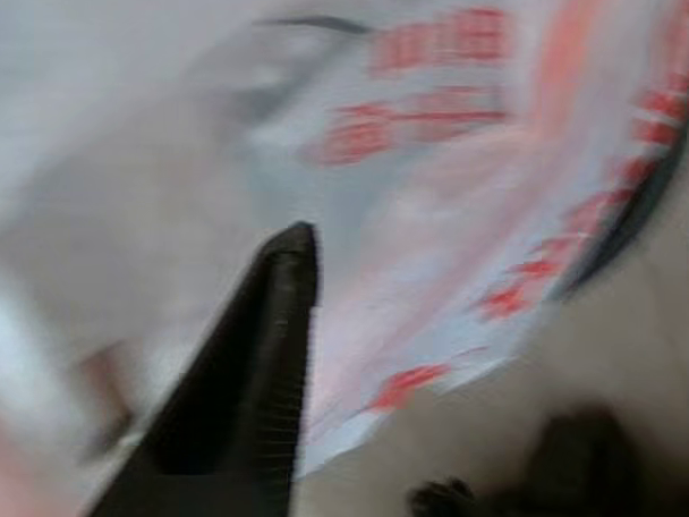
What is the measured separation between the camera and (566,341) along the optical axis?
0.62m

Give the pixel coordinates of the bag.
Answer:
(447, 116)

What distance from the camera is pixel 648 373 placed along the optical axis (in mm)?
593

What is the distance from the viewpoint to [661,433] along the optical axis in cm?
61.0

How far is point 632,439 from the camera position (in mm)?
628

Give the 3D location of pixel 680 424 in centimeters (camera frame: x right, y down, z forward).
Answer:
(29.8, 14.8, 59.7)

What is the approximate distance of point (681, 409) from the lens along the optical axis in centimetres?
59.1

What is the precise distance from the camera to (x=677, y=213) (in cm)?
52.3

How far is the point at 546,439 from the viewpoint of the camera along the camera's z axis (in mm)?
644

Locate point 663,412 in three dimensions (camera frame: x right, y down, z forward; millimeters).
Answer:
(283, 137, 601)

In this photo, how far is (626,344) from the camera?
59.2cm
